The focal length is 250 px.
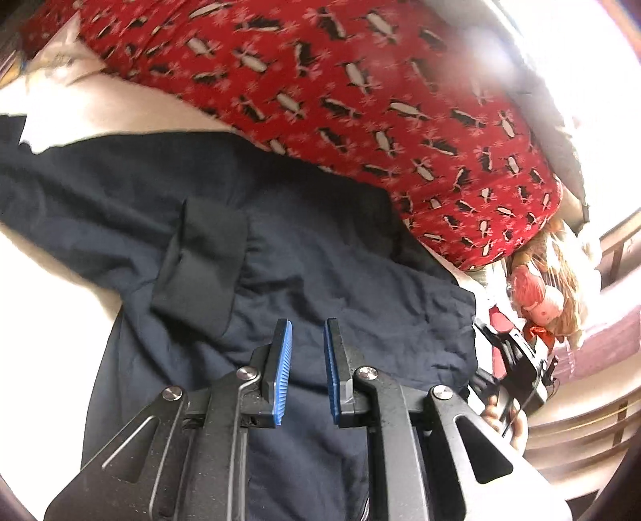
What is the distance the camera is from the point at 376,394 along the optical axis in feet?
0.211

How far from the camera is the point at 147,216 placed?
0.179 metres

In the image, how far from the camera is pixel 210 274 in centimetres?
18.5

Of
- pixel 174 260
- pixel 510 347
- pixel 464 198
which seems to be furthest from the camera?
pixel 464 198

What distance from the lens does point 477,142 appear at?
10.82 inches

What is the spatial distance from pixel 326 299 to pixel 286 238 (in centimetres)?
6.8

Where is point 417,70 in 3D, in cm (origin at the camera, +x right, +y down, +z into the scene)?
(12.7, -24.2, 21.5)

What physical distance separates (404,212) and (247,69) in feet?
1.118

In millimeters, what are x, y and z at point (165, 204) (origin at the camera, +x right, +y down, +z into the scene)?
(-137, -56, 191)

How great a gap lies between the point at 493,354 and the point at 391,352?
0.469 metres

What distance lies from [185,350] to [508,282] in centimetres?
88.5

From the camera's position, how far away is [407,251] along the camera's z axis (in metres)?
0.322

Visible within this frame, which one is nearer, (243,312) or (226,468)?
(226,468)

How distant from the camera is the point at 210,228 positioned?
0.189m

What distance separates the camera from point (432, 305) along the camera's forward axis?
299mm

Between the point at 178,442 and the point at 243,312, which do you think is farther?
the point at 243,312

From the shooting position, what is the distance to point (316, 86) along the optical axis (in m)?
0.254

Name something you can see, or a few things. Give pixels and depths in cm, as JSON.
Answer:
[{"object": "red penguin-print blanket", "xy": [361, 92], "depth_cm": 25.5}, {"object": "dark navy garment", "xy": [321, 273], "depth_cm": 23.9}]
